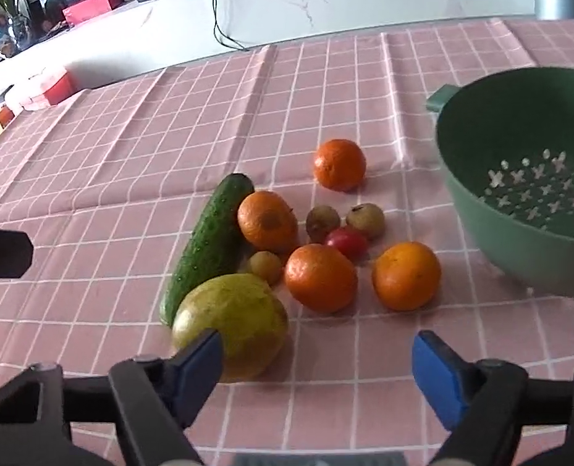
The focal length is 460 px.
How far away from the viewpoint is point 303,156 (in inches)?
16.87

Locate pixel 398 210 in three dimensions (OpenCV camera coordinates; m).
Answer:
(0.086, -0.018, 0.349)

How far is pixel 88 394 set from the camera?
0.09 metres

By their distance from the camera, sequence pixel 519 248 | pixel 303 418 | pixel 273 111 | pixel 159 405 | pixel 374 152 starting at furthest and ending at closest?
1. pixel 273 111
2. pixel 374 152
3. pixel 303 418
4. pixel 519 248
5. pixel 159 405

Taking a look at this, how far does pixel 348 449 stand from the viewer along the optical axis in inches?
9.10

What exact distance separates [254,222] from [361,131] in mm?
175

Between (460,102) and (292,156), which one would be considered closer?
(460,102)

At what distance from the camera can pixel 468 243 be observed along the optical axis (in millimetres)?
309

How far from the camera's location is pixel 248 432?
0.829ft

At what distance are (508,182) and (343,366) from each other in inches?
7.89

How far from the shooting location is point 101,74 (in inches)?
75.03

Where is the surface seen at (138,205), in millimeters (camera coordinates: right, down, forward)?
(-147, -26, 441)

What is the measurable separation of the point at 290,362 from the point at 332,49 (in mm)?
470

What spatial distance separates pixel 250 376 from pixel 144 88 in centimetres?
55.1

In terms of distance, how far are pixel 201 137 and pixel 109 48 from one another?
1633mm

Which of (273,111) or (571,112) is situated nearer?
(571,112)

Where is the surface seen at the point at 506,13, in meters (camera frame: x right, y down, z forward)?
(0.849, -0.866, 1.525)

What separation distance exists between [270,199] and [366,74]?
0.900 feet

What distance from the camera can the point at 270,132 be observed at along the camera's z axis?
47.7 cm

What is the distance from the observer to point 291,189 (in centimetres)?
40.1

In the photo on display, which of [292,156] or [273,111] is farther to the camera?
[273,111]

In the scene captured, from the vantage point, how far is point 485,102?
31.4 cm

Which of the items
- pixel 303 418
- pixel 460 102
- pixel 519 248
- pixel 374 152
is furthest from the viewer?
pixel 374 152
